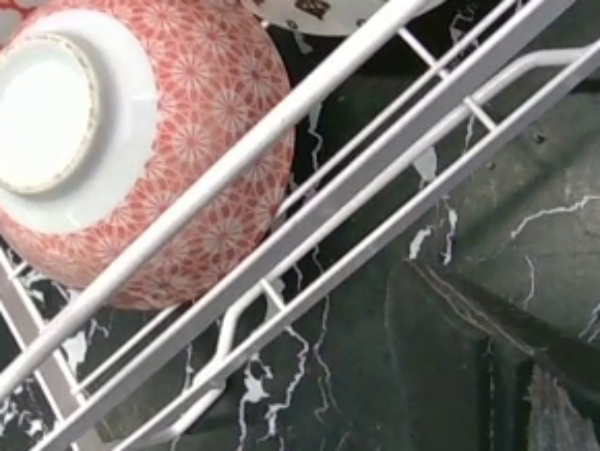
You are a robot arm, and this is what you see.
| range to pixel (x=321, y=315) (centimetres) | 30.0 |
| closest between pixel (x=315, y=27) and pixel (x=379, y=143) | pixel (x=379, y=143) |
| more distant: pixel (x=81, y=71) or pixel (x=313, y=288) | pixel (x=313, y=288) |
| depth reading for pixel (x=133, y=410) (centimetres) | 32.8 |
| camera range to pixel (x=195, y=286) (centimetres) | 26.3 |
